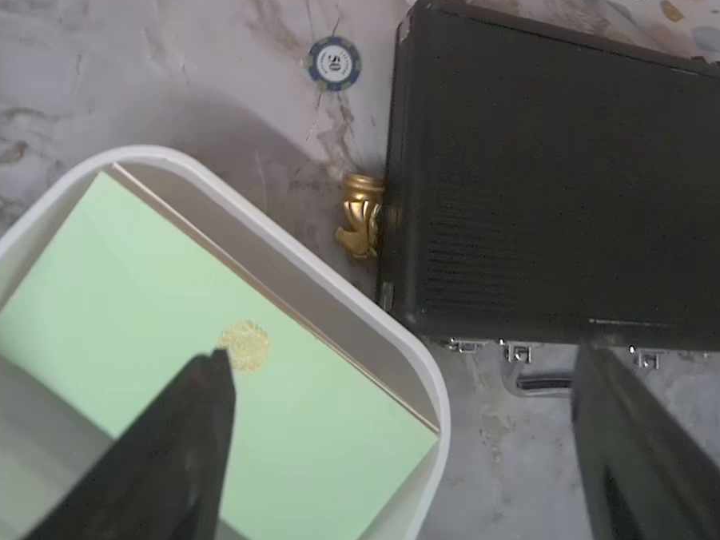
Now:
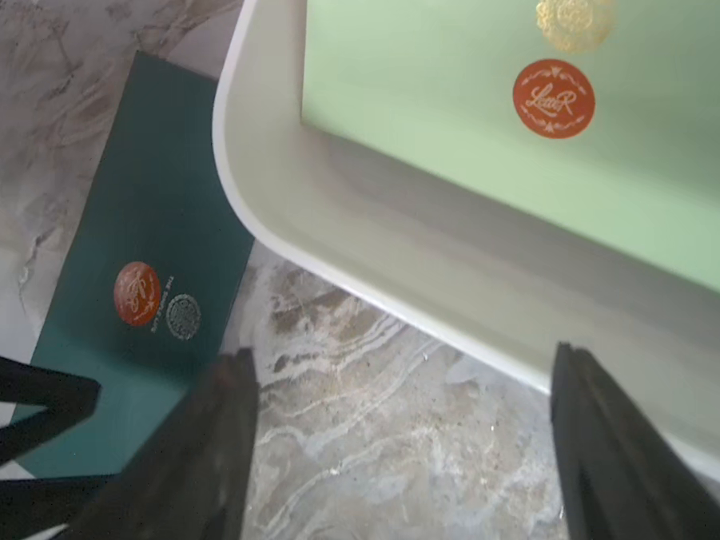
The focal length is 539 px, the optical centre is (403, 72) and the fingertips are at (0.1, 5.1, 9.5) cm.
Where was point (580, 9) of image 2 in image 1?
[248, 345]
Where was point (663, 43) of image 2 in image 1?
[287, 383]
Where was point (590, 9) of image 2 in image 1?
[254, 347]
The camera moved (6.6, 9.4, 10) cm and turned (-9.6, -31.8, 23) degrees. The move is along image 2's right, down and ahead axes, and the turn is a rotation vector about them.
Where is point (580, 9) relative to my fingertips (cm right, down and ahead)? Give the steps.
Same point in image 1: (248, 345)
Lens distortion: small, but non-square pixels can throw off triangulation
Estimated depth ≈ 18.6 cm
Right of the camera ≈ 6.1 cm
Down from the camera ≈ -2.0 cm
From the fingertips = (right, down, depth) - fingertips = (6.1, -2.0, 18.6) - (0.1, 5.1, 9.5) = (6.0, -7.1, 9.1) cm
Between the fingers? no
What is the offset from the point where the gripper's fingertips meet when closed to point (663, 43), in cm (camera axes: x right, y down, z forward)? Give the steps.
Same point in image 1: (287, 383)
Lens distortion: small, but non-square pixels can throw off triangulation
Estimated depth ≈ 17.7 cm
Right of the camera = (x - centre x) · depth / focal length = (663 - 403) · 17.7 / 539 = 8.5 cm
Down from the camera = (y - centre y) · depth / focal length = (43 - 72) · 17.7 / 539 = -1.0 cm
From the fingertips = (right, down, depth) - fingertips = (8.5, -1.0, 17.7) - (0.1, 5.1, 9.5) = (8.4, -6.1, 8.2) cm
Between the fingers? no
